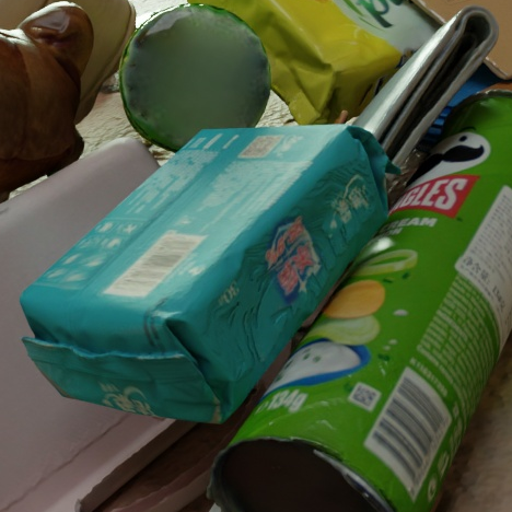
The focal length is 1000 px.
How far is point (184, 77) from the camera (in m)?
0.52
